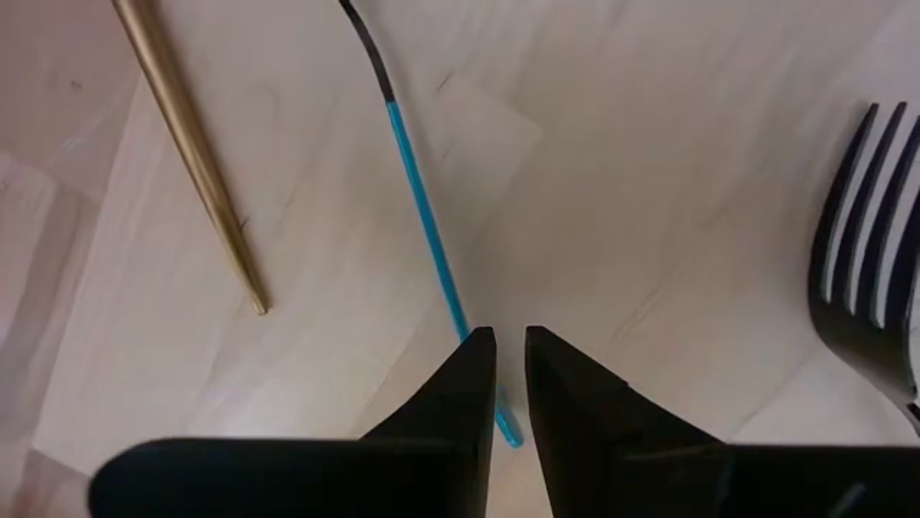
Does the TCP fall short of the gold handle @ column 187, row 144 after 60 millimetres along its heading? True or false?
False
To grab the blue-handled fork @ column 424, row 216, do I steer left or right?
Left
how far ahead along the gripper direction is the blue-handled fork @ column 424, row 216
1.9 centimetres
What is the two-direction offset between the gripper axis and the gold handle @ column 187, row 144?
Left: 8.2 centimetres / up: 4.4 centimetres
